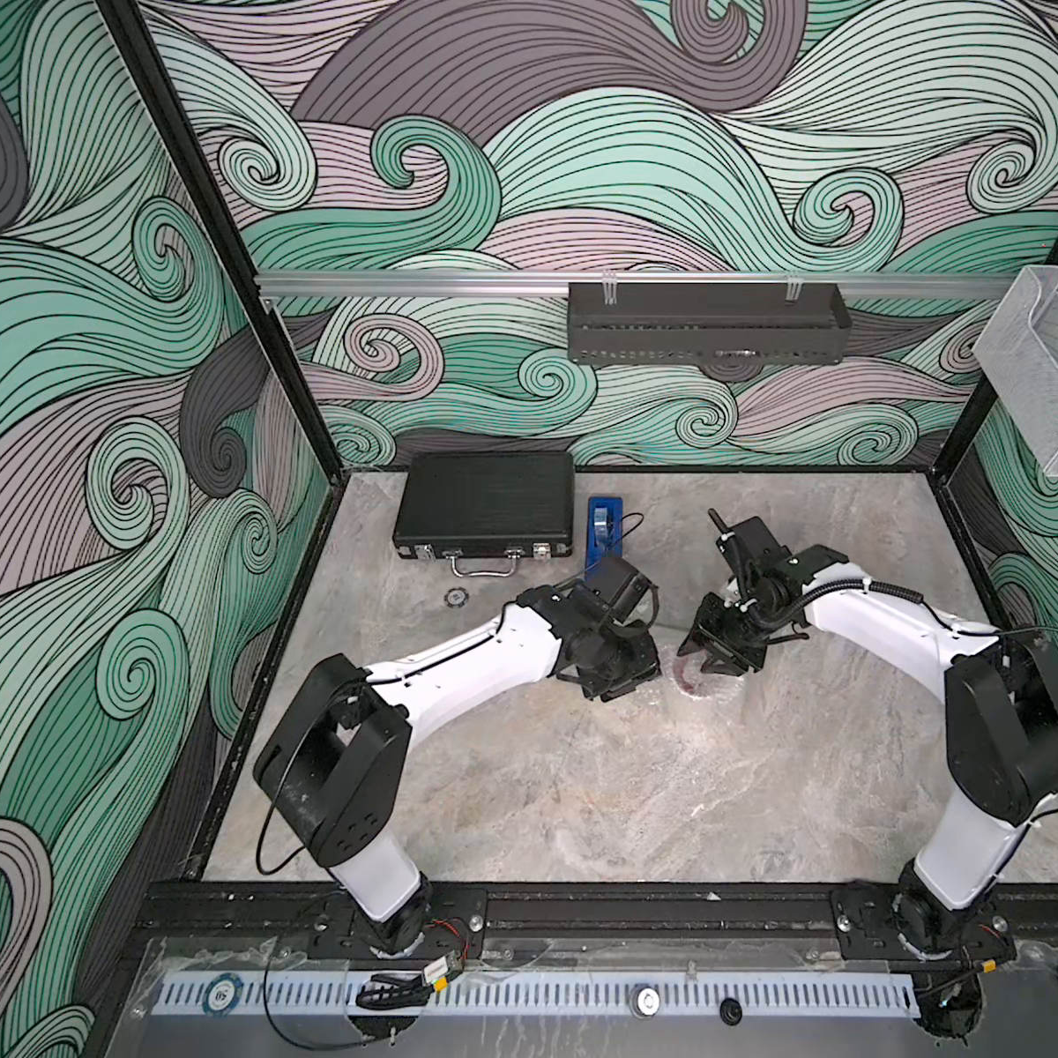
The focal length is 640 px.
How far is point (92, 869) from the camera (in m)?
0.70
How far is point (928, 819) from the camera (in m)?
0.83
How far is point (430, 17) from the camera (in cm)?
74.4
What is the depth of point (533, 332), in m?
1.07
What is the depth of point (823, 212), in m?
0.91
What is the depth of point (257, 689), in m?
0.99
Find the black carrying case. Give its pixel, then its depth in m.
(443, 510), 1.101 m
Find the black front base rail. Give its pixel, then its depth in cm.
(185, 920), 76.3 cm
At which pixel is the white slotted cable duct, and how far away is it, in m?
(458, 995), 0.711 m
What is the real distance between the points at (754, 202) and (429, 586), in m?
0.77
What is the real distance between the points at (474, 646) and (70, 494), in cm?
48.6
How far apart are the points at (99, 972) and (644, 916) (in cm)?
60.5
